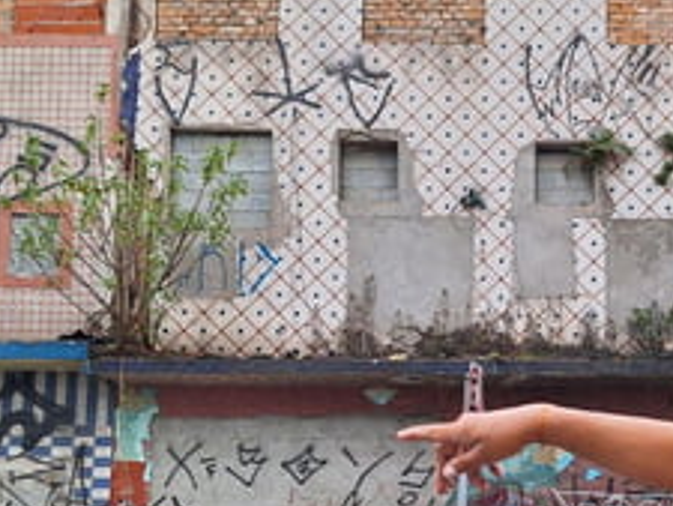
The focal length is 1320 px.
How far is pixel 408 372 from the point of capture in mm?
12509

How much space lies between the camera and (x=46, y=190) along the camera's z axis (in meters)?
13.6

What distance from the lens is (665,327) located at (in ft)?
42.7

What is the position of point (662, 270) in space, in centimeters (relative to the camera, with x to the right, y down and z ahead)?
(332, 18, 1324)

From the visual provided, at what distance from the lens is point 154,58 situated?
46.8ft

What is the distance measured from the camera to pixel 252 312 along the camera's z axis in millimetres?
13495

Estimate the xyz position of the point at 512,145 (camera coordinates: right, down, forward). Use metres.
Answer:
(1.83, -1.11, 13.66)

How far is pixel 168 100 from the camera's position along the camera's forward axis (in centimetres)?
1411

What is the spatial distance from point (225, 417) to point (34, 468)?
1.96m

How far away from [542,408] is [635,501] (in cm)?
1092

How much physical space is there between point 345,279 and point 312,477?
2.05 metres

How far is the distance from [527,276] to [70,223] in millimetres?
4661

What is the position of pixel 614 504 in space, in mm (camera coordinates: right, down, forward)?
(2730, 2464, 12641)

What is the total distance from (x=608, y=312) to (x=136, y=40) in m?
5.73

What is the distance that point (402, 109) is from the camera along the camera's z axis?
1385 centimetres

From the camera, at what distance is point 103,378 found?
43.2 feet

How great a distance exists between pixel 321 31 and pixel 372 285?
110 inches

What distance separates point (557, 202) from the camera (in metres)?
13.6
